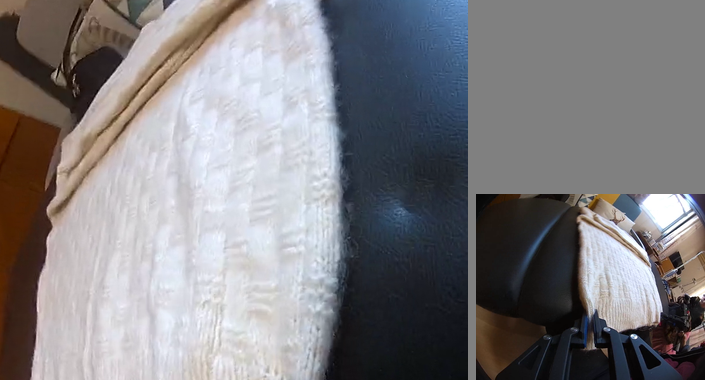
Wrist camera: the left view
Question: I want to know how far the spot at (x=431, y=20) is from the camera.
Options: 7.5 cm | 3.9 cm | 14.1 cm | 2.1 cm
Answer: 14.1 cm

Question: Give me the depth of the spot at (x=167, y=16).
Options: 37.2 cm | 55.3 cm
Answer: 37.2 cm

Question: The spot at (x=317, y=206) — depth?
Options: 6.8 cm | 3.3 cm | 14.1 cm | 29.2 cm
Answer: 14.1 cm

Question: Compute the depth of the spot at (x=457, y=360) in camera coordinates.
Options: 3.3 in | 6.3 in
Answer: 3.3 in

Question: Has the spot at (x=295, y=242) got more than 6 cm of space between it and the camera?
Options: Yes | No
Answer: Yes

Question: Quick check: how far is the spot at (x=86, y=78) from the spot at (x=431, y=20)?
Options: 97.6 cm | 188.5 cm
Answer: 97.6 cm

